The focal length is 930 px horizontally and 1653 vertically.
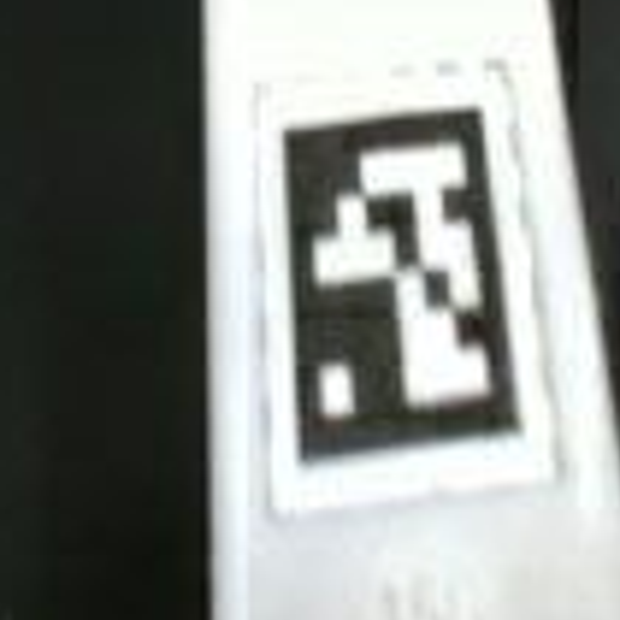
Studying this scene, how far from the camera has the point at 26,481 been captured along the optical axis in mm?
118

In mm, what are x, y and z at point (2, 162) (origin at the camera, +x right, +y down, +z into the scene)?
(-42, -12, 131)

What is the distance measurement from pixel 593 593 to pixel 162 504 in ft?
0.190

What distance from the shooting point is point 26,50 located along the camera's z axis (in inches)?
5.36

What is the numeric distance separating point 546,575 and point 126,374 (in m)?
0.063

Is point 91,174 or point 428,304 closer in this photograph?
point 428,304

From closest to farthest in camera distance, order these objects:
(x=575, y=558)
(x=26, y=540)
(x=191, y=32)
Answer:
(x=575, y=558), (x=26, y=540), (x=191, y=32)

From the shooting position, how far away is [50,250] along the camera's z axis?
5.00 inches

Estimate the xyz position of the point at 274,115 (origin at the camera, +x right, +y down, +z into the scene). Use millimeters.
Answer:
(-3, -11, 91)

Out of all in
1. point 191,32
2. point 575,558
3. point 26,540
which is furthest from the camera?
point 191,32

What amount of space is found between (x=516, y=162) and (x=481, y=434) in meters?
0.017

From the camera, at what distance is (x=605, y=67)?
0.134 meters

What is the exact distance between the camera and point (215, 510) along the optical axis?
80 mm

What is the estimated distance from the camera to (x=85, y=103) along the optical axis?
13.4 cm

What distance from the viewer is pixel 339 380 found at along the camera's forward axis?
0.082 metres

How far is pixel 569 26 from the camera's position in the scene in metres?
0.136

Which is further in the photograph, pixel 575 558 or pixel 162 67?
pixel 162 67

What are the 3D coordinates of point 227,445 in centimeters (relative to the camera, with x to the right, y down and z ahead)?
(-0.7, 0.7, 8.1)

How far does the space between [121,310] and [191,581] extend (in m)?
0.024

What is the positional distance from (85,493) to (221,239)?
0.040m

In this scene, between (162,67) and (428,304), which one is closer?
(428,304)

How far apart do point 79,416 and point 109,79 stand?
0.030m

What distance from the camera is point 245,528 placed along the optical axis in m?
0.079
